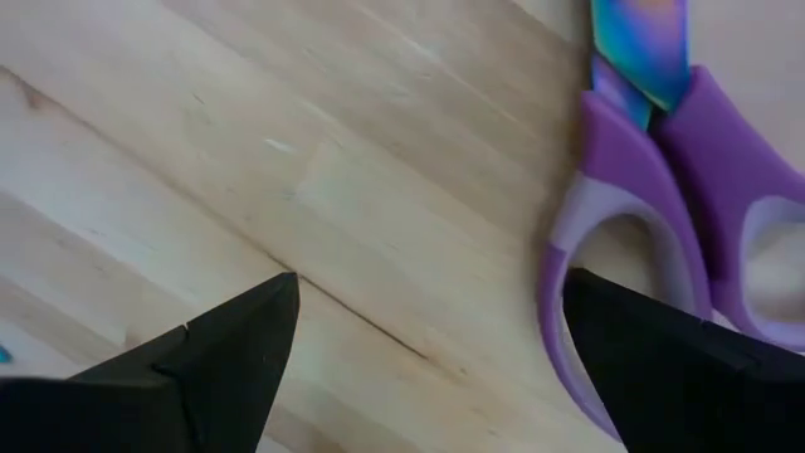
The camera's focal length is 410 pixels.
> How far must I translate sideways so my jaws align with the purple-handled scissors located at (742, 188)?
That's 63 mm right.
